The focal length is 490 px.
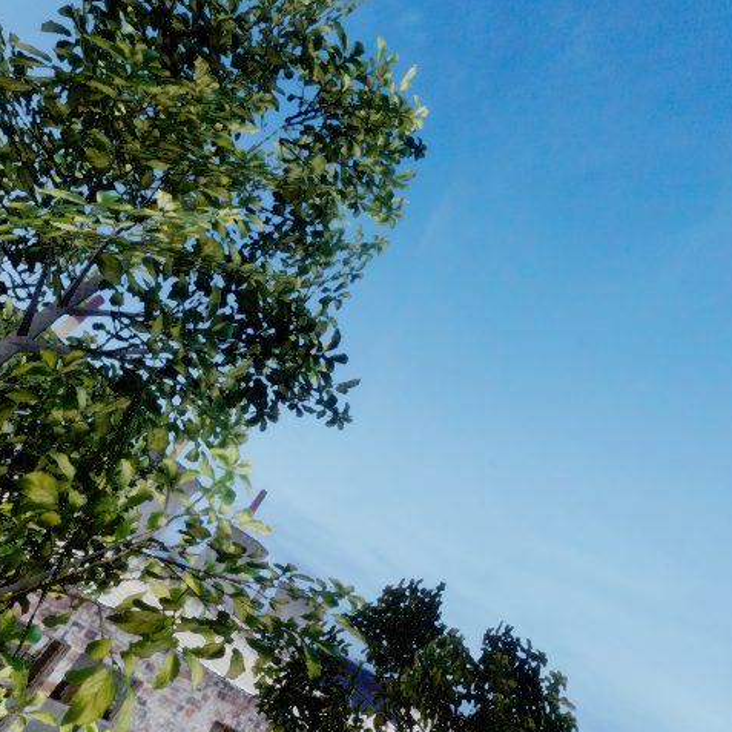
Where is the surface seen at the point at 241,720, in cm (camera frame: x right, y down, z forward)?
(-302, 855, 1181)

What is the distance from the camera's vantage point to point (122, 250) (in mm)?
3669

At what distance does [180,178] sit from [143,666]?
969 centimetres

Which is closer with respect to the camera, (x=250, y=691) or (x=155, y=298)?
(x=155, y=298)

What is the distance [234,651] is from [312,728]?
780 cm

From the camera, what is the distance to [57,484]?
8.76 ft

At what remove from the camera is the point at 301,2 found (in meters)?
4.75

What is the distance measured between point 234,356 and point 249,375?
9.0 inches

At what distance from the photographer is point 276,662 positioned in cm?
832

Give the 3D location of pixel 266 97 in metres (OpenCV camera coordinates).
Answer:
(-0.56, -1.48, 2.71)

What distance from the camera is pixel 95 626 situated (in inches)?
341

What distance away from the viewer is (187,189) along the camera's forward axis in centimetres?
387

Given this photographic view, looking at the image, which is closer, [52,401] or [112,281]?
[52,401]

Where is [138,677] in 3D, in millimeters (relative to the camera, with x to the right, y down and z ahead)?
(-4407, 6017, 9444)

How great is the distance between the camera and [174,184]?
384 centimetres

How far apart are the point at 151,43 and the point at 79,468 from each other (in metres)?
4.14

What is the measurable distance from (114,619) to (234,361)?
307 cm

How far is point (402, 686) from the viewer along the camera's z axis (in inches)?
282

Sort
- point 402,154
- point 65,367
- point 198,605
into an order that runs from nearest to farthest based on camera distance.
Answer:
point 65,367 < point 402,154 < point 198,605

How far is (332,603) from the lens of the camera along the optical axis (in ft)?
8.07

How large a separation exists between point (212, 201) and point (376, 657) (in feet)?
31.1

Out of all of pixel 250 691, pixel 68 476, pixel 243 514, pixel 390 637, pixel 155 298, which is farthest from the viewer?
pixel 250 691

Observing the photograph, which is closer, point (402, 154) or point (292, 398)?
point (292, 398)
